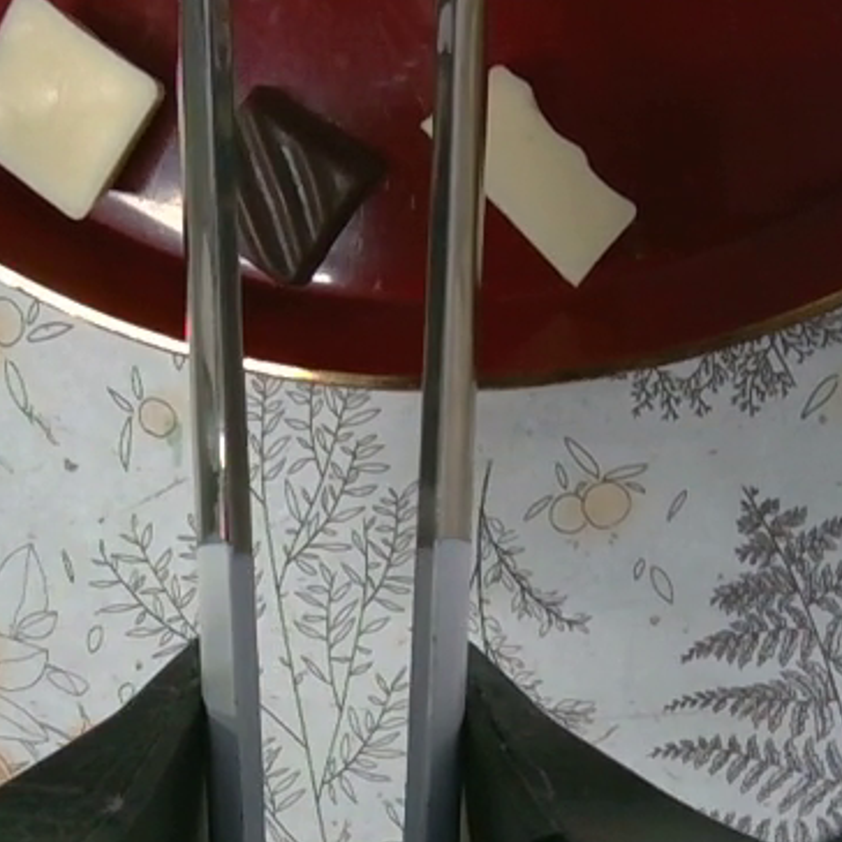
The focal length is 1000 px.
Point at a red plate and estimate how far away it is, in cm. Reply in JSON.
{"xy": [831, 114], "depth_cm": 16.4}
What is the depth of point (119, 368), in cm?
20.4
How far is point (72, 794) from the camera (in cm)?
8.6
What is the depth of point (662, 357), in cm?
16.3
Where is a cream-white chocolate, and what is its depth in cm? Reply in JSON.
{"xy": [54, 105], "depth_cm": 16.5}
